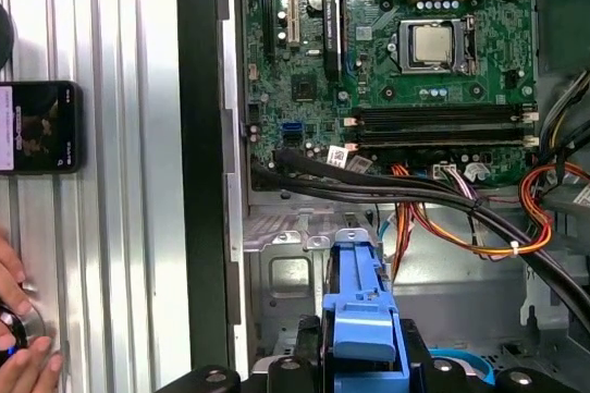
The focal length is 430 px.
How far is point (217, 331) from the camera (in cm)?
20.8
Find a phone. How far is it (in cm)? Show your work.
Pixel: (31, 119)
Opposite edges: (31, 82), (31, 173)
Size in pixels = 173 - 82 = 91 px
True size ≈ 7.8 cm
Depth = focal length × true size / size in pixels = 430 × 7.8 / 91 = 36.9 cm
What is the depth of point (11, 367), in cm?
34.6
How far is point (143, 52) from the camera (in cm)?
38.0
